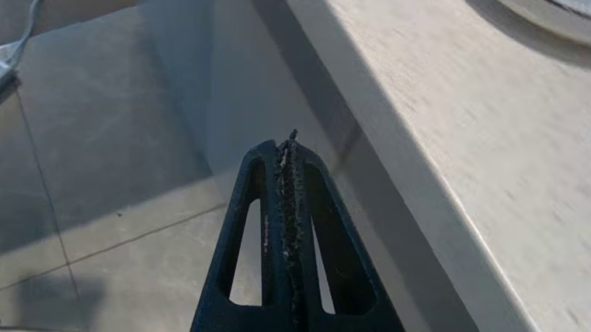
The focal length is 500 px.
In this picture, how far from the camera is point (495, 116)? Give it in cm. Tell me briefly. Approximately 24.5 cm.
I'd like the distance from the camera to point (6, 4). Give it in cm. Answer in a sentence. The camera is 117.3 cm from point (6, 4).
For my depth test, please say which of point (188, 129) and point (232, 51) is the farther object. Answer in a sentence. Point (188, 129) is more distant.
